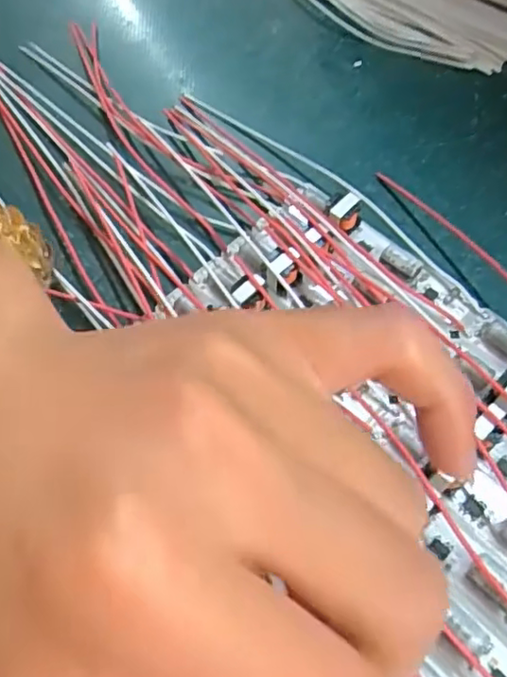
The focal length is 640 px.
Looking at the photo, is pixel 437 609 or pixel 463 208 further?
pixel 463 208

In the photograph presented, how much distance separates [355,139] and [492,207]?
5.6 cm

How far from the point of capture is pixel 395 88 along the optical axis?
9.59 inches

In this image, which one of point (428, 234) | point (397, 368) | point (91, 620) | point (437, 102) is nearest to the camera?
point (91, 620)

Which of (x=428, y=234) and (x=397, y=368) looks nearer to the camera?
(x=397, y=368)

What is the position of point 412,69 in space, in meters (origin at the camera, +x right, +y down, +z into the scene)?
(0.063, -0.107, 0.247)

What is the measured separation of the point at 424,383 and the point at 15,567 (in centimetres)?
7.7

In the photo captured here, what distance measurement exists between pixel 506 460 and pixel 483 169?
10.7cm

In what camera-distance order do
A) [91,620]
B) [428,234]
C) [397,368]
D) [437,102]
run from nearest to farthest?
[91,620], [397,368], [428,234], [437,102]

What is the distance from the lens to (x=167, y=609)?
0.08 meters

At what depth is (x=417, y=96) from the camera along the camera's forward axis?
0.790ft

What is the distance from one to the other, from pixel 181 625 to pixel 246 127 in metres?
0.19

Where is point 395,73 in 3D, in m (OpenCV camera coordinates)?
(0.056, -0.105, 0.247)

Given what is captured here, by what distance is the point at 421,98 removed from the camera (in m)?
0.24

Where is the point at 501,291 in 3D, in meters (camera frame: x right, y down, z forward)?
(0.080, -0.016, 0.206)

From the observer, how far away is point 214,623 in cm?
8.5

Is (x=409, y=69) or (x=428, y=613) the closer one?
(x=428, y=613)

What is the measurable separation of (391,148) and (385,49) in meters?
0.05

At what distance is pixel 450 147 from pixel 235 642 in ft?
0.65

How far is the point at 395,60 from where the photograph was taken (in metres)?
0.25

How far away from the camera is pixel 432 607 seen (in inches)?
4.08

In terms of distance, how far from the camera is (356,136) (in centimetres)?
23.7

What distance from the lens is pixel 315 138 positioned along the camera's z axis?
23.3 centimetres
